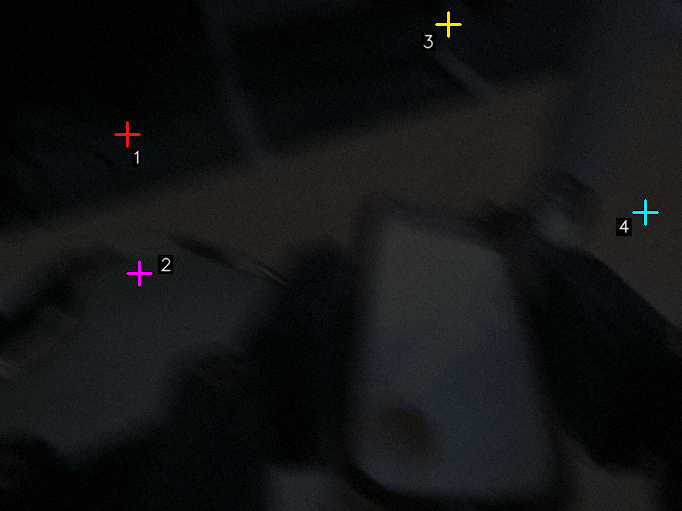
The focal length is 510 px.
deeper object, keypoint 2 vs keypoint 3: Keypoint 3.
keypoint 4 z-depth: 34 centimetres.
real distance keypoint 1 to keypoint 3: 108 centimetres.
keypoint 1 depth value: 162 centimetres.
